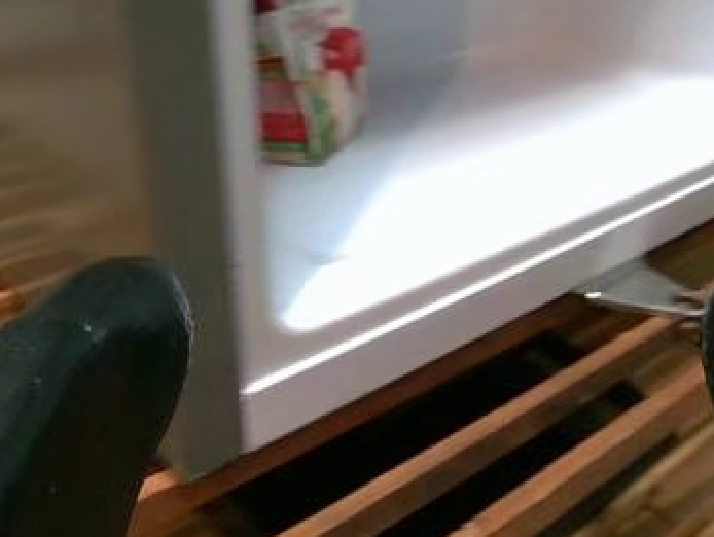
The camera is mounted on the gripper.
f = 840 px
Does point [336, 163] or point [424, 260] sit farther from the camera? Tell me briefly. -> Point [336, 163] is more distant.
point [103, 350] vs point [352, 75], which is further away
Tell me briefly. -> Point [352, 75] is further.
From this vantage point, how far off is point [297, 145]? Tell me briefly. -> I'd say 40.8 centimetres.
